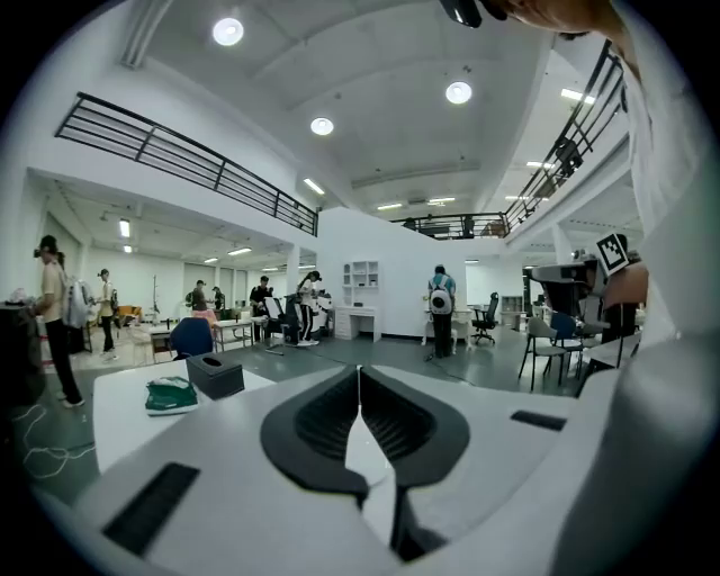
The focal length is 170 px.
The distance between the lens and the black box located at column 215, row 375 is 37.8 cm.
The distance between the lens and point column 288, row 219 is 451.9 cm.
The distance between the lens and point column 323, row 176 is 522.0 cm.
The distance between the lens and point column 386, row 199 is 801.4 cm.
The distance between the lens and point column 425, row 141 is 439.2 cm.
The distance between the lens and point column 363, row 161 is 568.1 cm.
